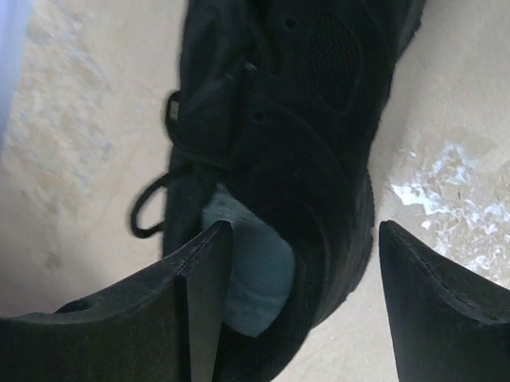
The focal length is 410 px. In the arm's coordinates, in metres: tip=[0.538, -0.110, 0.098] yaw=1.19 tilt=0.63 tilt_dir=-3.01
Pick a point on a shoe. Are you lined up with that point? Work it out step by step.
Shoe: pixel (303, 19)
Going straight down, the gripper lands at: (304, 229)
Offset right in the image ~ 0.000 m
Offset up in the image ~ 0.071 m
Image right, in the arm's axes = (cos(yaw), sin(yaw)) = (cos(1.19), sin(1.19)) = (0.372, 0.928)
Image up, in the arm's axes = (-sin(yaw), cos(yaw)) = (-0.928, 0.372)
Move = offset right * image right + offset up * image up = 0.000 * (0.372, 0.928) + 0.071 * (-0.928, 0.372) = (-0.066, 0.026) m
New position = tip + move = (0.538, -0.110) + (-0.066, 0.026) = (0.472, -0.084) m
Distance to move = sqrt((-0.066)**2 + 0.026**2) = 0.071 m
Lined up (within 0.02 m)? 0.071 >= 0.02, so no
